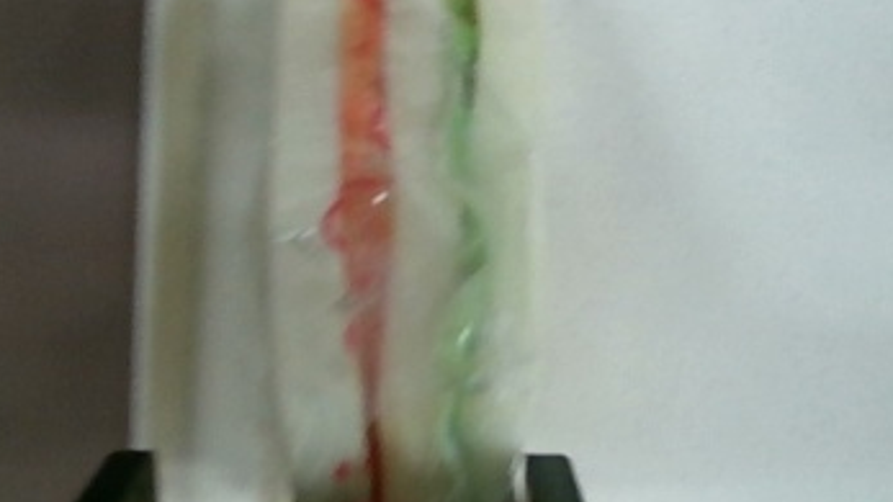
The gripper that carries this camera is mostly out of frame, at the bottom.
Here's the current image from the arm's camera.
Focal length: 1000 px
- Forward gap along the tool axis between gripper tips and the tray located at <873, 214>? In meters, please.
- 0.083 meters
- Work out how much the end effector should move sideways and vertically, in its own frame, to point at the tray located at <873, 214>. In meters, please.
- right 0.123 meters, then up 0.029 meters
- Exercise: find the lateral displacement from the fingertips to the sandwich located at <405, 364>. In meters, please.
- right 0.010 meters
